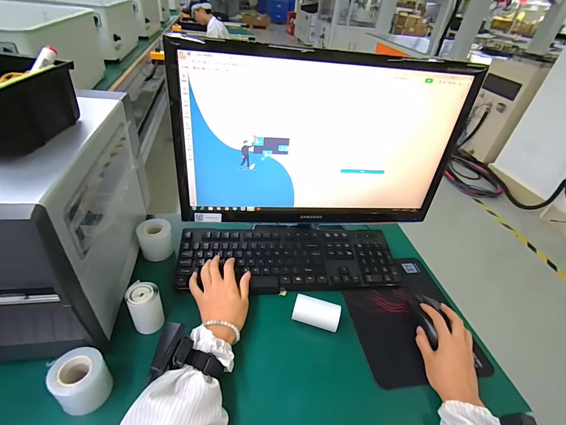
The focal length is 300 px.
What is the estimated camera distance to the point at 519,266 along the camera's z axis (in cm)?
191.6

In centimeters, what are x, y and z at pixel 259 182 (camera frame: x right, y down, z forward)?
(-4.4, -5.7, 56.1)

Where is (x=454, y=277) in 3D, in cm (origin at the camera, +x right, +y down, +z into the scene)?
(132.7, 50.6, 231.4)

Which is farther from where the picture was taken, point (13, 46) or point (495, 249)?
point (495, 249)

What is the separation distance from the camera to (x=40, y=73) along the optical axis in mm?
357

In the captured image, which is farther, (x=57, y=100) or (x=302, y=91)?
(x=302, y=91)

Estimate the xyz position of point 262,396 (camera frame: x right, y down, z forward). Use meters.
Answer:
(-0.030, 0.264, 0.419)

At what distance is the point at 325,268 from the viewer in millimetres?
595

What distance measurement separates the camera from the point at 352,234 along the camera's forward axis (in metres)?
0.66

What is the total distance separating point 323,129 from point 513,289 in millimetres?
2137

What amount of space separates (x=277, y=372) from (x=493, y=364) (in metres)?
0.36

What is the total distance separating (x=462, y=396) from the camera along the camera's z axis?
0.41m

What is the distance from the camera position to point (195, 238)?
0.61 meters

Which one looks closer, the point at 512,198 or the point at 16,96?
the point at 16,96

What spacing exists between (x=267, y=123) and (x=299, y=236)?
0.814ft

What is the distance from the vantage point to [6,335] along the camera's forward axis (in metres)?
0.37

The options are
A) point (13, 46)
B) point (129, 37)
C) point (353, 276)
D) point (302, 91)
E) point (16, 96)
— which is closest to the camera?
point (16, 96)

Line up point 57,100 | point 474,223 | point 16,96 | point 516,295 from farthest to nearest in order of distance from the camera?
point 474,223 > point 516,295 > point 57,100 > point 16,96

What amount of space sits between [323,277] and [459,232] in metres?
2.10

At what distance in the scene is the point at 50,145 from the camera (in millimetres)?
380

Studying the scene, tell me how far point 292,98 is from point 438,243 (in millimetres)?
2304

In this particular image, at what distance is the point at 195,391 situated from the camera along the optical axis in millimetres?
347

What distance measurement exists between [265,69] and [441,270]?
242.4cm
